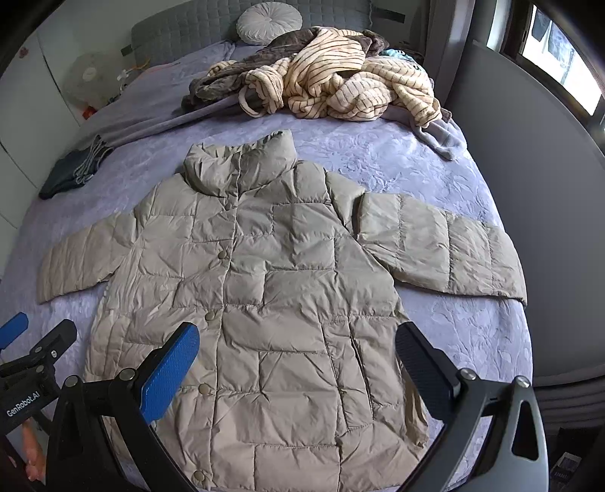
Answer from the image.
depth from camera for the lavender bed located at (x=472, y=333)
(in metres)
0.283

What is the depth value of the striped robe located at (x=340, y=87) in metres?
0.420

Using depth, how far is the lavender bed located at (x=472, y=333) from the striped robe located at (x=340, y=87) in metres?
0.552

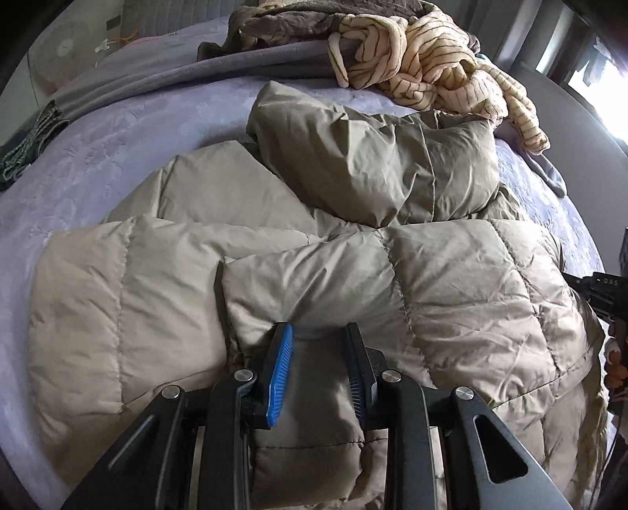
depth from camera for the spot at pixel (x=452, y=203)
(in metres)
0.158

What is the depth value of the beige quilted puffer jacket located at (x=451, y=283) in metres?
0.116

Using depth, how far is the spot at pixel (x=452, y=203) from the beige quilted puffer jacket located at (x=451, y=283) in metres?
0.077

